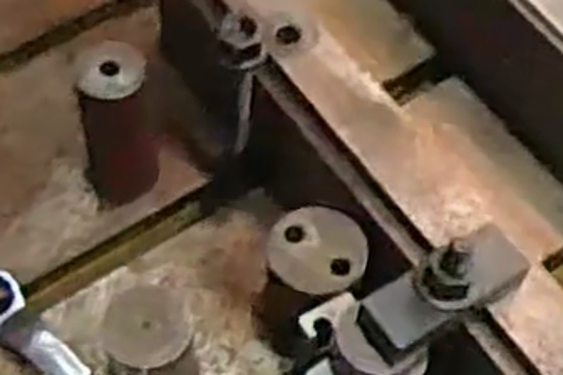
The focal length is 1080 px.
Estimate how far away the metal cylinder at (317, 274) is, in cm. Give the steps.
Edges: (360, 226), (260, 328)
True size: about 7.5 cm
Size in the image = sqrt((360 - 260)^2 + (328 - 226)^2) = 143 px
Depth = focal length * true size / size in the image = 1080 * 7.5 / 143 = 56.6 cm
